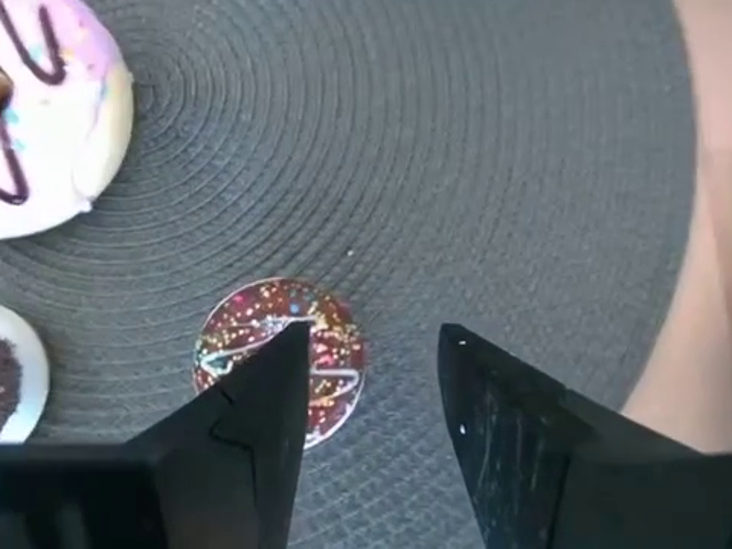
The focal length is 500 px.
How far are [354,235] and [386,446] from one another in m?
0.064

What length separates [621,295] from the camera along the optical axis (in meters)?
0.156

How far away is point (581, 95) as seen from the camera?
16.8cm

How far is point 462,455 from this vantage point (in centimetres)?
9.3

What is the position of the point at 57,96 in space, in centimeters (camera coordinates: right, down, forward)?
(-8.6, -4.9, 13.1)

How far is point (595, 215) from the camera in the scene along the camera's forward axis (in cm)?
16.0

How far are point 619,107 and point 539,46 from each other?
34 millimetres

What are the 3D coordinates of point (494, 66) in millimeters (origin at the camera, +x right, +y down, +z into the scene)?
(43, -70, 168)

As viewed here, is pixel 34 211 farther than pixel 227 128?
No

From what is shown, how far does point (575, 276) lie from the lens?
6.15 inches

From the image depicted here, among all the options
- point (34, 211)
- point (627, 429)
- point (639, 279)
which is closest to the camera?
point (627, 429)

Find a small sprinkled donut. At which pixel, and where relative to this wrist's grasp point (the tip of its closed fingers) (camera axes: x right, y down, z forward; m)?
(334,348), offset (-0.012, 0.002, 0.025)

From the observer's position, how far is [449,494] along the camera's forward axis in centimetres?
14.3

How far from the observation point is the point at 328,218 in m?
0.158

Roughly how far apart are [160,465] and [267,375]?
0.142ft

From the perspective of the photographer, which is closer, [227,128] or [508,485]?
[508,485]

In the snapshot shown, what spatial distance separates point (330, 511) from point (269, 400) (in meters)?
0.087

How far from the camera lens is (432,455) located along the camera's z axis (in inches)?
5.71
